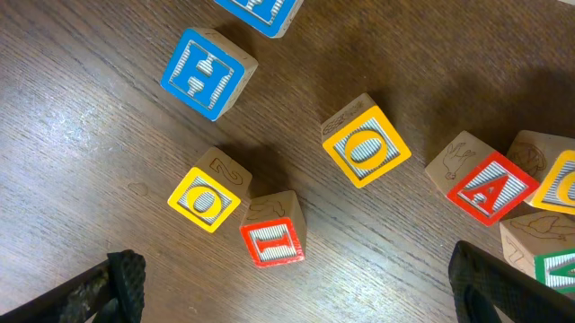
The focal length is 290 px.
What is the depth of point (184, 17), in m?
0.146
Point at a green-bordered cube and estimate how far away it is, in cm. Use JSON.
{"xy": [553, 264], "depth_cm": 14.7}
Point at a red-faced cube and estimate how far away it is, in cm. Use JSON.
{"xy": [274, 228], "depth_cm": 15.6}
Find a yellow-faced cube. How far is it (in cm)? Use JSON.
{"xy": [364, 144], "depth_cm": 13.2}
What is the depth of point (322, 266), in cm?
20.2
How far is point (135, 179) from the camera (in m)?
0.188
